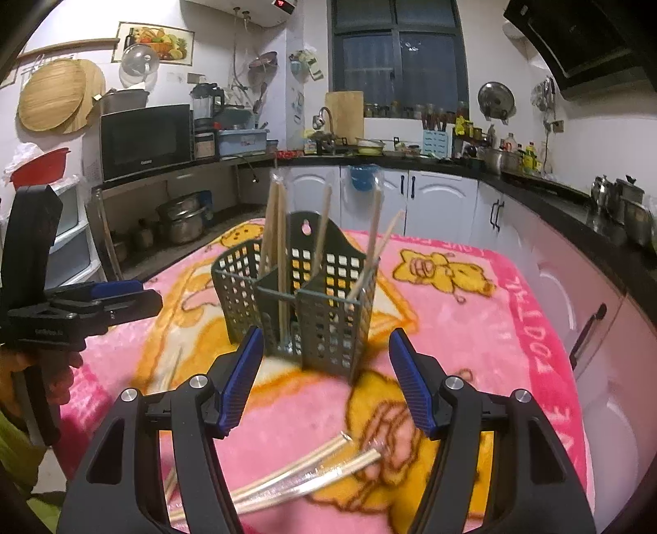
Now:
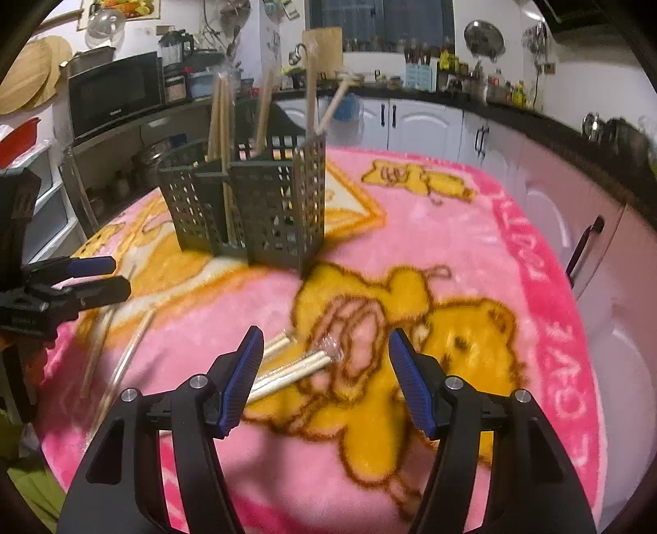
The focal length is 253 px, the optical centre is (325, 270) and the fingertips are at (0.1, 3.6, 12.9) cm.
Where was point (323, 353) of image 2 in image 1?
[374, 450]
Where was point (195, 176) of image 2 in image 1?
[257, 289]
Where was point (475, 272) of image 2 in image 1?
[492, 372]
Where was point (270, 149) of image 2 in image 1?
[325, 265]
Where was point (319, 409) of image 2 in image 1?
[372, 491]
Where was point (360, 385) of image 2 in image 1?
[402, 472]
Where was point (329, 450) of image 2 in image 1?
[380, 518]
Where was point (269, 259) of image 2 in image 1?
[321, 367]
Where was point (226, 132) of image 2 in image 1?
[283, 241]
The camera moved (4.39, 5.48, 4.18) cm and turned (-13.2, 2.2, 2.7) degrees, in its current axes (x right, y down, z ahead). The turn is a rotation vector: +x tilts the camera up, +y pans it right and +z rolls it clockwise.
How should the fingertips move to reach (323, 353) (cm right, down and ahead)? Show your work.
Match in image 1: (374, 450)
Lens distortion: too large to triangulate
Depth by eye: about 17.0 cm
Right of the camera: about -0.1 cm
Down from the camera: about 5.8 cm
From the fingertips = (right, down, depth) - fingertips = (-0.1, 5.8, 17.0) - (0.1, 3.6, 12.9) = (-0.2, 2.2, 4.1) cm
Would closing now pinch that exact spot? no
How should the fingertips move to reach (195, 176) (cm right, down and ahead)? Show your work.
Match in image 1: (257, 289)
Lens distortion: too large to triangulate
Depth by eye: about 20.6 cm
Right of the camera: about -12.4 cm
Down from the camera: about -8.9 cm
From the fingertips = (right, down, depth) - fingertips = (-12.4, -8.9, 20.6) - (0.1, 3.6, 12.9) = (-12.5, -12.5, 7.7) cm
Would closing now pinch that exact spot? no
